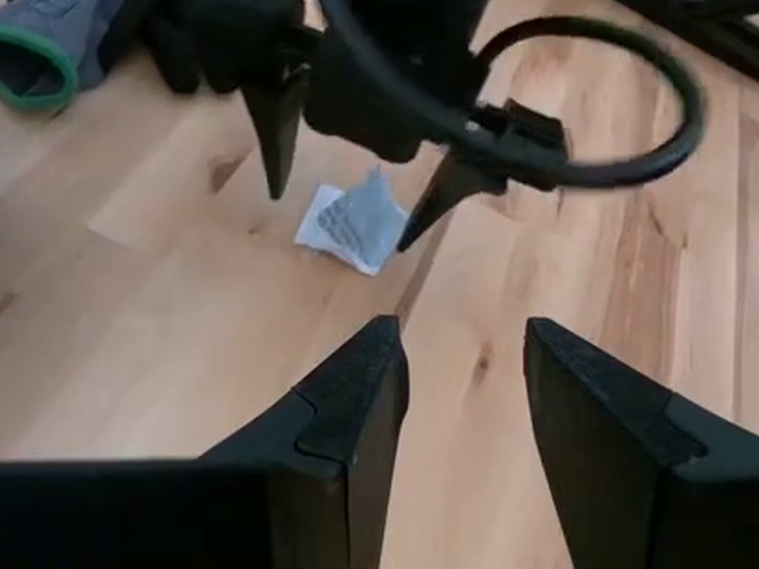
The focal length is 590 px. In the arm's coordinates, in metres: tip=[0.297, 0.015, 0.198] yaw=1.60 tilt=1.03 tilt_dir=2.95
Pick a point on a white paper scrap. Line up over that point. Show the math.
White paper scrap: pixel (352, 224)
Spot straight below the gripper: (280, 545)
Error right in the picture ≈ 0.016 m
Error up in the picture ≈ 0.174 m
Picture right, in the arm's axes = (cos(yaw), sin(yaw)) = (cos(1.60), sin(1.60)) = (-0.029, 1.000)
Picture up, in the arm's axes = (-sin(yaw), cos(yaw)) = (-1.000, -0.029)
Move = error right × picture right + error up × picture up = 0.016 × (-0.029, 1.000) + 0.174 × (-1.000, -0.029) = (-0.174, 0.011) m
Target = tip + move = (0.297, 0.015) + (-0.174, 0.011) = (0.123, 0.026) m
Distance to move = √((-0.174)² + 0.011²) = 0.174 m
Lined up before moving (within 0.02 m)? 0.174 ≥ 0.02, so no
